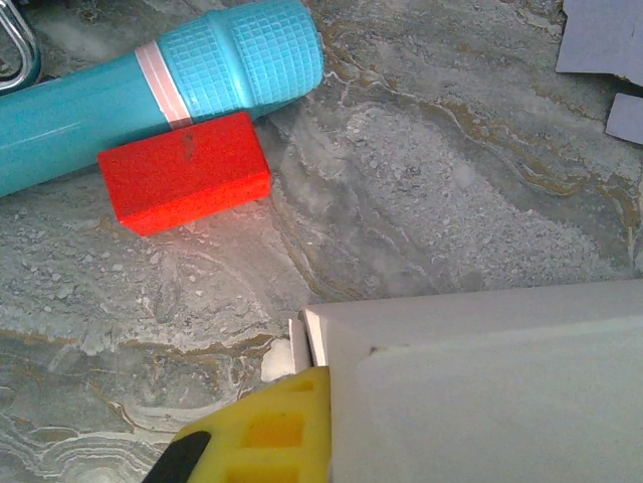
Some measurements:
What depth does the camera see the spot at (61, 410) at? 156 mm or so.
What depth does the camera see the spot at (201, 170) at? 152 mm or so.
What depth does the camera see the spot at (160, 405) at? 162 mm or so.
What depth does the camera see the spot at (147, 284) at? 170 mm or so.
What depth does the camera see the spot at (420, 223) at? 193 mm or so.
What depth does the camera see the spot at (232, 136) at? 156 mm or so.
